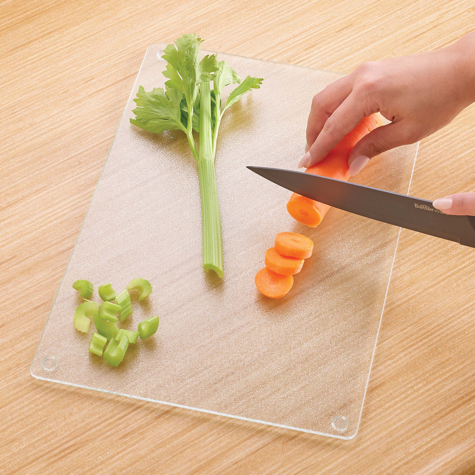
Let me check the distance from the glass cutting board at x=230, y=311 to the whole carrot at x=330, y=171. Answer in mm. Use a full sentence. The Euclidean distance from the glass cutting board at x=230, y=311 to the whole carrot at x=330, y=171 measures 136 mm.
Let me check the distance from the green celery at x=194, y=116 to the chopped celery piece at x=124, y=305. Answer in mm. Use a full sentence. The Euclidean distance from the green celery at x=194, y=116 to the chopped celery piece at x=124, y=305 measures 185 mm.
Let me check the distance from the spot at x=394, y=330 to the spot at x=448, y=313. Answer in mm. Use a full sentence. The Euclidean distance from the spot at x=394, y=330 to the spot at x=448, y=313 measures 44 mm.
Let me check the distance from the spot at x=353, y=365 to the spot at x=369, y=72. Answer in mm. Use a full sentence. The Euclidean distance from the spot at x=353, y=365 to the spot at x=369, y=72 measures 223 mm.
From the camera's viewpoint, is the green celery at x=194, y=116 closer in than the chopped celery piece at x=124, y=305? no
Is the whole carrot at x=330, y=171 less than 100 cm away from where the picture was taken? yes
